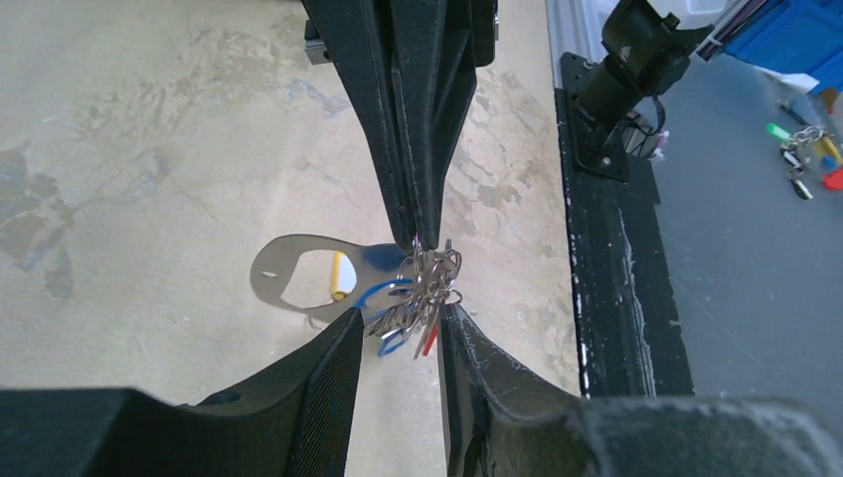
[INFO] remaining stroke from the gripper tips to the keys at (422, 298): 0.6cm
